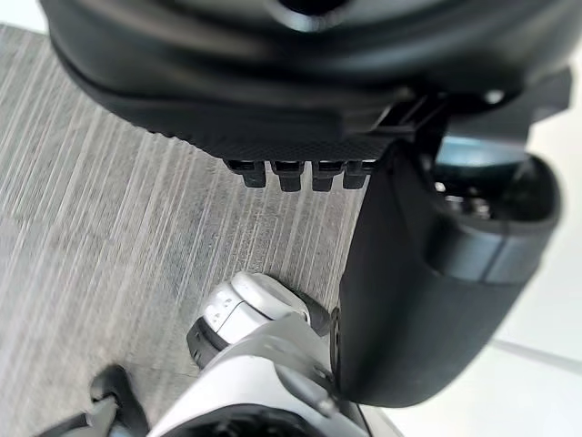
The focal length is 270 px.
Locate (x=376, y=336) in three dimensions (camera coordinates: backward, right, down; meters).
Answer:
(-0.063, 0.017, 0.024)

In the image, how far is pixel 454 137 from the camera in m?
0.049

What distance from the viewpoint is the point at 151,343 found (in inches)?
21.47

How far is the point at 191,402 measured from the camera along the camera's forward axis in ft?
0.307

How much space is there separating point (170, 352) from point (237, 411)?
0.561 metres

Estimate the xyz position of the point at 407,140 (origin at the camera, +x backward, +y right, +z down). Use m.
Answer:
(-0.059, 0.023, -0.020)

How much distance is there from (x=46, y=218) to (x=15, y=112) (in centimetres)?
24.4

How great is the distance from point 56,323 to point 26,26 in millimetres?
665

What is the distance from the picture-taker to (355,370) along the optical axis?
0.073 metres

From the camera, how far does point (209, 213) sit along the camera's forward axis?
591mm

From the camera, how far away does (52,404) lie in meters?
0.501

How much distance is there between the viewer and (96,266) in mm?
544

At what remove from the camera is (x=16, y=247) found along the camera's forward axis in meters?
0.522

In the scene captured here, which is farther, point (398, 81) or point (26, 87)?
point (26, 87)

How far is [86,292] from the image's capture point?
0.536 meters

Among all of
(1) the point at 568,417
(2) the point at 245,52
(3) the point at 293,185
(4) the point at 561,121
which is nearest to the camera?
(2) the point at 245,52

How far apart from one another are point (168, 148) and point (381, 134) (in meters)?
0.639

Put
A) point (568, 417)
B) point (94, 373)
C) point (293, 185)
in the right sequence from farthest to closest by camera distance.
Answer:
point (94, 373) > point (568, 417) > point (293, 185)

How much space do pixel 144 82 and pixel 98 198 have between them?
65.2cm

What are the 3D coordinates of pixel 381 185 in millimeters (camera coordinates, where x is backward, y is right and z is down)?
(-61, 17, -11)

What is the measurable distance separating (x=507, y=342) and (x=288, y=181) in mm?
378

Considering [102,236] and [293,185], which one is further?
[102,236]

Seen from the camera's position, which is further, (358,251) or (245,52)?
(358,251)
